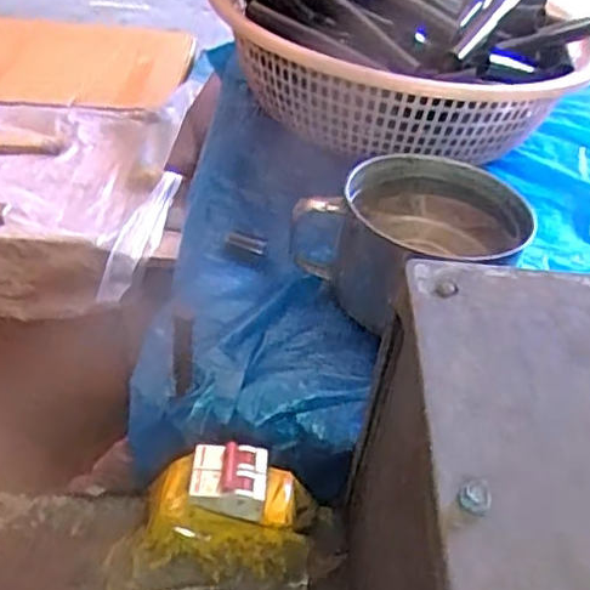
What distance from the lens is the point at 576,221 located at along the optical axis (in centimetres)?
67.6

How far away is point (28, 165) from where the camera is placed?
1.336m

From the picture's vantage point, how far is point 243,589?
451mm

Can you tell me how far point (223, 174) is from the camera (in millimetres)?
677

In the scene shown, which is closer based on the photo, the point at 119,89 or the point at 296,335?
the point at 296,335

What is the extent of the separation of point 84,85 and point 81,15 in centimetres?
115.2

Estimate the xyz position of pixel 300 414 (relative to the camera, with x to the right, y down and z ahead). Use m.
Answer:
(0.004, 0.078, 0.475)

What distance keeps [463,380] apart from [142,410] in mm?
245

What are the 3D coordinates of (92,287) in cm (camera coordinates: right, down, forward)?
(-33.0, -1.3, 119.1)

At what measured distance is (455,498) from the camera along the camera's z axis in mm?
256

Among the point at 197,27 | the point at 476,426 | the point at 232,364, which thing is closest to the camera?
the point at 476,426

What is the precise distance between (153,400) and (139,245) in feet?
2.524

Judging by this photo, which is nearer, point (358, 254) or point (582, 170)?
point (358, 254)

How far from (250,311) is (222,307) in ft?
0.071

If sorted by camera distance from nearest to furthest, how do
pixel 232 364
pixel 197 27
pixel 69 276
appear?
pixel 232 364 → pixel 69 276 → pixel 197 27

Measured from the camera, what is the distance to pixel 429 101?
61.0cm

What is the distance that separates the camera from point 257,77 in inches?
27.67

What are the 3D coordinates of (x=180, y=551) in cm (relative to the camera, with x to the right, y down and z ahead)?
(-7.1, 15.9, 45.7)

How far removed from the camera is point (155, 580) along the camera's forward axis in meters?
0.452

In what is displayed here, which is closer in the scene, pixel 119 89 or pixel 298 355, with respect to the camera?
pixel 298 355

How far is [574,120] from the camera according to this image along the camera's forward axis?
2.737 feet

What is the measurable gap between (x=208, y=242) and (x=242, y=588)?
10.90 inches

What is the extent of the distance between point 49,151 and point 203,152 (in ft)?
2.605
